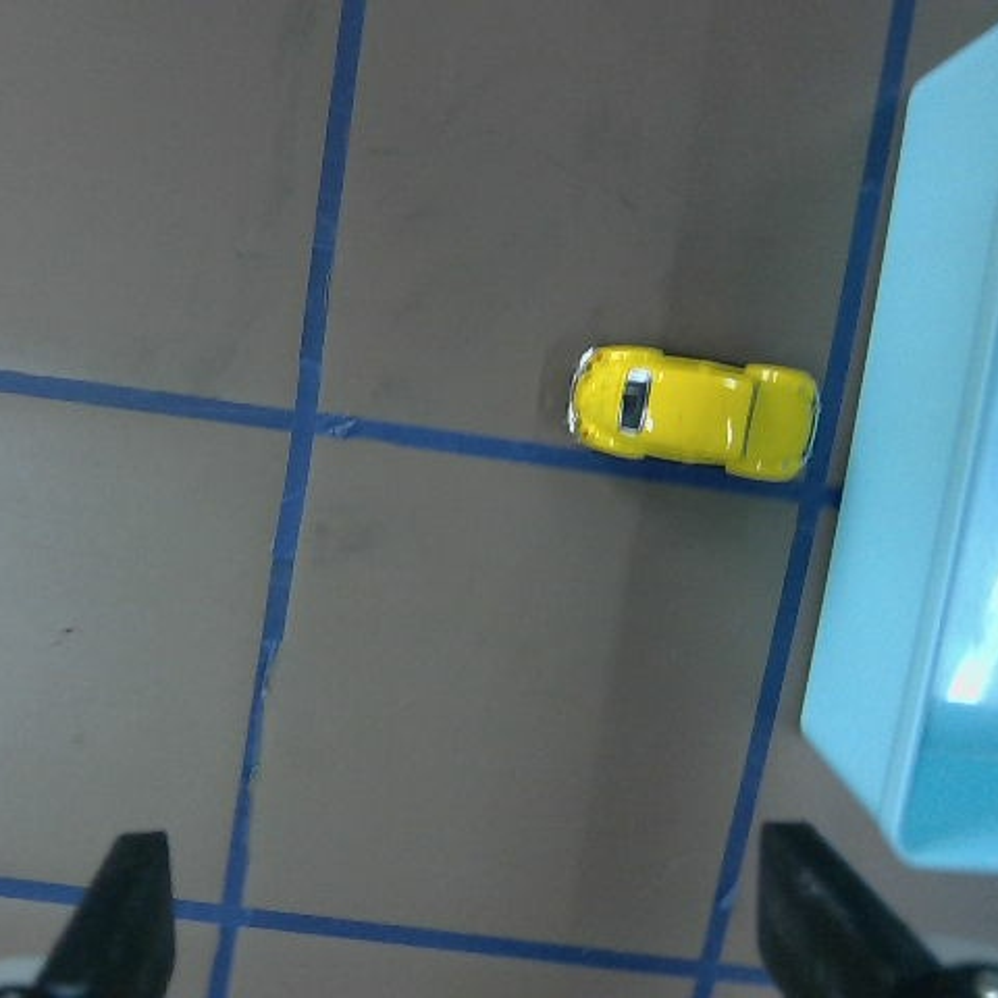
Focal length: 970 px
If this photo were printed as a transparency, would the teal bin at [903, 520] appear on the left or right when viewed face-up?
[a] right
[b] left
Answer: a
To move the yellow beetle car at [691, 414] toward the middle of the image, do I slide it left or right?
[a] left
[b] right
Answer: a
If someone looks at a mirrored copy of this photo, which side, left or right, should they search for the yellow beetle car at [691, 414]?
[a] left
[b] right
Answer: a
